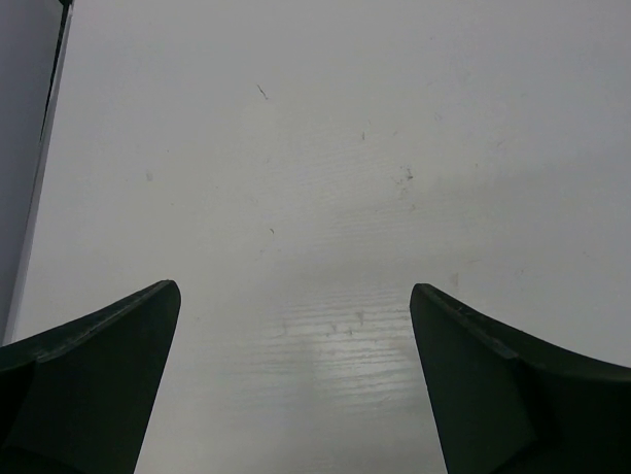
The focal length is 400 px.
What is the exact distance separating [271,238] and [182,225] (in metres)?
0.07

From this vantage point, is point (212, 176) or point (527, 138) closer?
point (527, 138)

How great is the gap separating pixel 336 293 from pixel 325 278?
11 mm

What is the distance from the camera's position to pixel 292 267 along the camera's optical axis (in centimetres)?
25.3

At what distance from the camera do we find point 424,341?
132 mm

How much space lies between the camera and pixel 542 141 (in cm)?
24.7

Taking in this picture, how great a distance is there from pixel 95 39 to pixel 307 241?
30.4 centimetres

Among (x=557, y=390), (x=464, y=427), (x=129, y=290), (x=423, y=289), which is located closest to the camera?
(x=557, y=390)

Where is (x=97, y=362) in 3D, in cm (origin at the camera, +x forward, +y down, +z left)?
(9.3, 3.0, 5.2)

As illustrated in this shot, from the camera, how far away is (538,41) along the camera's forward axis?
0.27m

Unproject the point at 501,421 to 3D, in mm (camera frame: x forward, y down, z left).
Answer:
(81, 38, -38)

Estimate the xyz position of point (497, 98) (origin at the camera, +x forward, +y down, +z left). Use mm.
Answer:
(264, -90, -119)

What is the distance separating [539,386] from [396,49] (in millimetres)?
280

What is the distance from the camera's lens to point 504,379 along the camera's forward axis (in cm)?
8.0

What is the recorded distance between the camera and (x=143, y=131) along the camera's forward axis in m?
0.32

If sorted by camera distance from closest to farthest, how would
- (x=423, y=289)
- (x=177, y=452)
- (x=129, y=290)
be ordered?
(x=423, y=289), (x=177, y=452), (x=129, y=290)

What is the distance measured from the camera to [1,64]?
1.230 feet

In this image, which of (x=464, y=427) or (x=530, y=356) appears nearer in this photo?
(x=530, y=356)

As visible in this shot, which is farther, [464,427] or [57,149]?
[57,149]

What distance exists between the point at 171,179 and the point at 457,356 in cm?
25.3

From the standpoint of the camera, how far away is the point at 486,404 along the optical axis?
88 millimetres

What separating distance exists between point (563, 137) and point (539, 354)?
8.39 inches

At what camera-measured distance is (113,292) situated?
0.28 meters
